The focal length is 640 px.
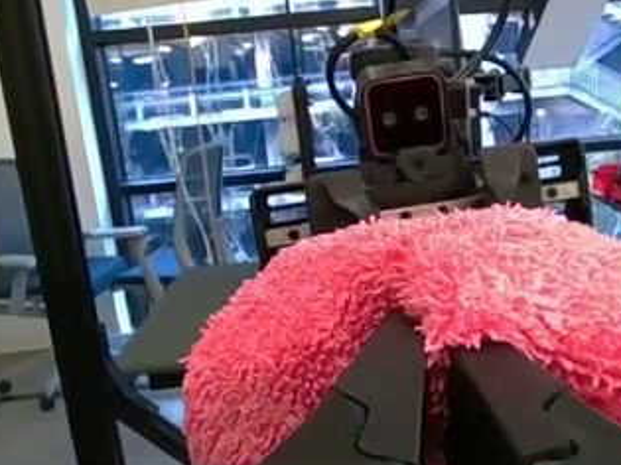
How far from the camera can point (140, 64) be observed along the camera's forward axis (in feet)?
11.96

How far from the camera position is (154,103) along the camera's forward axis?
12.065 feet

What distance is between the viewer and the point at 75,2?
141.49 inches

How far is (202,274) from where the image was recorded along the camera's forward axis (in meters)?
1.62

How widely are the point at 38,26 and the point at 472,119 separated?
41.1cm

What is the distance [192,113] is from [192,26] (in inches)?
18.60

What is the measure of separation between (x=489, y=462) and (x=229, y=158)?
3.68 m

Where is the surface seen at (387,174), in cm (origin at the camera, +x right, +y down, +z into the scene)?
(4.3, -3.2, 34.4)

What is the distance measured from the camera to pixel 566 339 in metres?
0.09

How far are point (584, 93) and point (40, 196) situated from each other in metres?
3.45

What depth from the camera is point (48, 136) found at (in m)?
0.60

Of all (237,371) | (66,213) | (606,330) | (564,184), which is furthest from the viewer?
(66,213)

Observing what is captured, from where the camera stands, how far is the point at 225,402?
0.12m

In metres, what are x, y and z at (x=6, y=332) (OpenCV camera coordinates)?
(-1.702, 0.563, 3.787)

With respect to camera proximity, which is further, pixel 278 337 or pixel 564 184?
pixel 564 184

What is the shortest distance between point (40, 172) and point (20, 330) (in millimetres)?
3592

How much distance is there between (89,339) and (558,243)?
59.5cm

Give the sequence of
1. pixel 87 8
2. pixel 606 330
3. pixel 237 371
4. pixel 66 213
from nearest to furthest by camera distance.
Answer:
pixel 606 330 → pixel 237 371 → pixel 66 213 → pixel 87 8

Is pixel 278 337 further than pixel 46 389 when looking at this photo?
No

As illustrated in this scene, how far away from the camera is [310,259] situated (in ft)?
0.39

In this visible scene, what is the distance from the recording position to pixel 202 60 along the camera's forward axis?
3.61 m

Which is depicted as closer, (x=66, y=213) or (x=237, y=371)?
(x=237, y=371)

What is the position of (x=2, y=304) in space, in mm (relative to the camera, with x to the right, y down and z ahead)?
(-1489, 351, 3272)
